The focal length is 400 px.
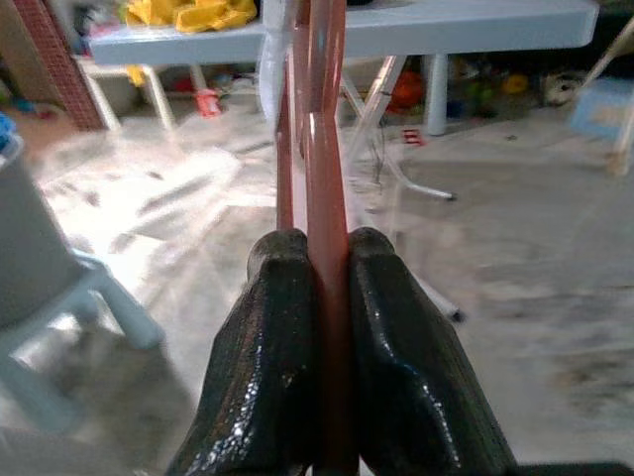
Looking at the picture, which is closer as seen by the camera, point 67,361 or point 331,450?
point 331,450

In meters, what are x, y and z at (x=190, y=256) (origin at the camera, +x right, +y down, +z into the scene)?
(-0.416, 0.067, 1.322)

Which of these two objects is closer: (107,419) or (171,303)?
(107,419)

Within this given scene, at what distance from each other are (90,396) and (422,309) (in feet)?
3.735

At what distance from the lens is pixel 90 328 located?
3.768ft

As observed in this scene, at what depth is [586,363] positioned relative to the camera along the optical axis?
34.32 inches

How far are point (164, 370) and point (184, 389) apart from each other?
8.6 cm

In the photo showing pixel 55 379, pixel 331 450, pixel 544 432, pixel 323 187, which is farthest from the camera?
pixel 55 379

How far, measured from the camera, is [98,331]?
3.720 feet

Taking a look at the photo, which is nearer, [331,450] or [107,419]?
[331,450]

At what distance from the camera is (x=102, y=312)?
3.914 feet

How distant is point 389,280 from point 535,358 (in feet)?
3.237

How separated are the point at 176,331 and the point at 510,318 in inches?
33.91

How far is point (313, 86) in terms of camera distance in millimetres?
101

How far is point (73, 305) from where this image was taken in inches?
35.29

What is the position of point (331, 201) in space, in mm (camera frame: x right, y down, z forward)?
(3, -7, 87)

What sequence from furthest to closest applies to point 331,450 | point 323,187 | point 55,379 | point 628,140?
1. point 628,140
2. point 55,379
3. point 323,187
4. point 331,450

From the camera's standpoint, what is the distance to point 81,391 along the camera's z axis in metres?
0.993

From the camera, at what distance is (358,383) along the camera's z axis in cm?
6.5

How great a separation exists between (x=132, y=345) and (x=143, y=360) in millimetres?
67

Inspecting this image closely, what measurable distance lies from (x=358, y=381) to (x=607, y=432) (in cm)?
98.6

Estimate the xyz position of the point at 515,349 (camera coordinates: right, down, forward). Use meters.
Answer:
(0.453, 0.258, 0.911)

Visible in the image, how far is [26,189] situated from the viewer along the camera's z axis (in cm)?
82.3
